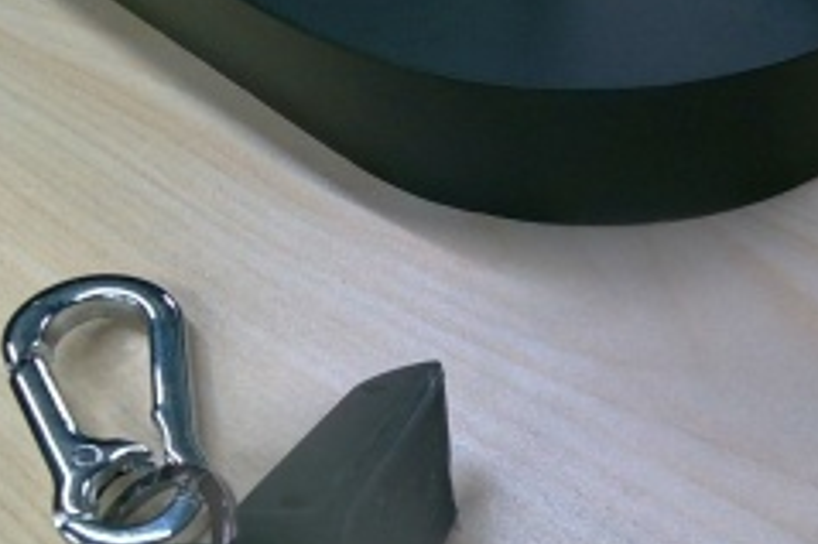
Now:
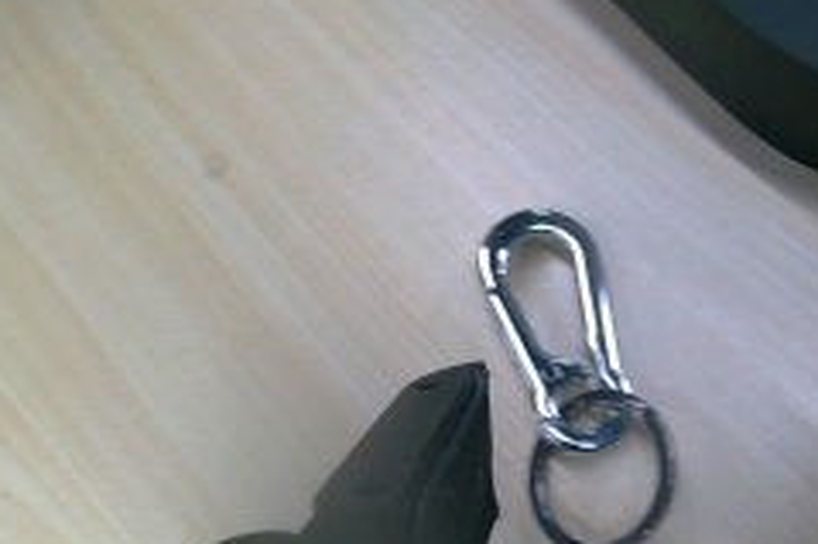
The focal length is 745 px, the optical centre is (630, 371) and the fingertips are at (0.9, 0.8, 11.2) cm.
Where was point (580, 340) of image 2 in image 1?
[151, 419]
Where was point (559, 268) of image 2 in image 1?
[140, 344]
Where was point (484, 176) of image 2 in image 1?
[58, 258]
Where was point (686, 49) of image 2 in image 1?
[297, 102]
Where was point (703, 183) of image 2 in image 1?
[327, 236]
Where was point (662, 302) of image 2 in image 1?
[271, 366]
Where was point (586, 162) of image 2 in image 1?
[188, 231]
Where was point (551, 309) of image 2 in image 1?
[126, 393]
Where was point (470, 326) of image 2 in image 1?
[13, 431]
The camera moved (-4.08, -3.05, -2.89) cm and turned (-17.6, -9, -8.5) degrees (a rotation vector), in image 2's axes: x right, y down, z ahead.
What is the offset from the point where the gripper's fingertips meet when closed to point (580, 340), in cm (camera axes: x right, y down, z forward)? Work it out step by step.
Match in image 1: (151, 419)
Lens distortion: small
Corrected for the turn = (151, 419) rotated by (17.6, 9, 8.5) degrees = (302, 131)
Parallax in x = 302 - 580 = -278 px
Pixels from centre = 302 - 630 = -328 px
Depth = (focal length × move right - pixels from centre × move ahead) / parallax = (745 × (-4.08) - (-328) × (-2.89)) / (-278) = (-3039.6 - 947.92) / (-278) = -3987.52 / (-278) = 14.3 cm
Right of the camera = (x - centre x) × depth / focal length = (580 - 630) × 14.3 / 745 = -1.0 cm
Down from the camera = (y - centre y) × depth / focal length = (340 - 371) × 14.3 / 745 = -0.6 cm
Offset = (right, down, depth) - fingertips = (-1.0, -0.6, 14.3) - (0.9, 0.8, 11.2) = (-1.9, -1.4, 3.1) cm
Is that point where the fingertips would close? no
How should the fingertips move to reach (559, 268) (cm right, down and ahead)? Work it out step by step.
Match in image 1: (140, 344)
Lens distortion: small
Corrected for the turn = (140, 344) rotated by (17.6, 9, 8.5) degrees = (291, 53)
Parallax in x = 291 - 559 = -268 px
Pixels from centre = 291 - 630 = -339 px
Depth = (focal length × move right - pixels from centre × move ahead) / parallax = (745 × (-4.08) - (-339) × (-2.89)) / (-268) = (-3039.6 - 979.71) / (-268) = -4019.31 / (-268) = 15.0 cm
Right of the camera = (x - centre x) × depth / focal length = (559 - 630) × 15.0 / 745 = -1.4 cm
Down from the camera = (y - centre y) × depth / focal length = (268 - 371) × 15.0 / 745 = -2.1 cm
Offset = (right, down, depth) - fingertips = (-1.4, -2.1, 15.0) - (0.9, 0.8, 11.2) = (-2.3, -2.9, 3.8) cm
Is that point where the fingertips would close? no
